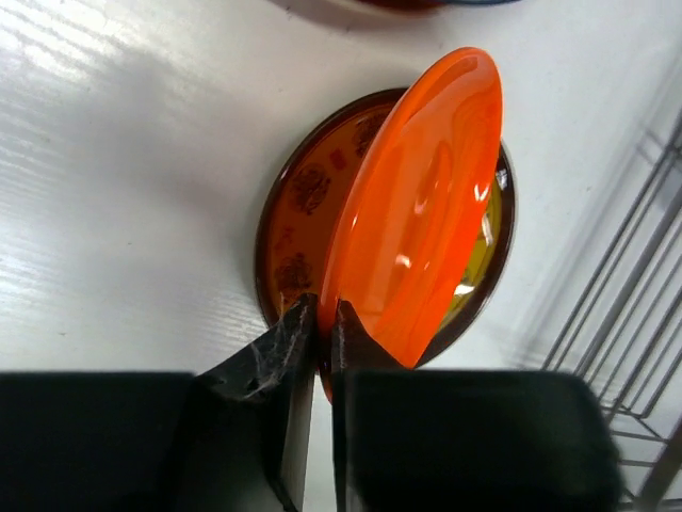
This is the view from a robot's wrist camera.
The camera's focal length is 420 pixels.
Prompt: Tell me the distance from the viewpoint to pixel (551, 45). Report lengths in mm. Just the number.
Response: 227

Prompt: How far is pixel (291, 205) away from pixel (375, 302)? Report lengths in mm. Just the number.
Response: 55

Prompt: Checking: how far is pixel (574, 354) from pixel (45, 237)? Report lengths in mm. Just the number.
Response: 371

Prompt: how far pixel (551, 45) from pixel (303, 186)
Report lengths in mm. Just the number.
Response: 163

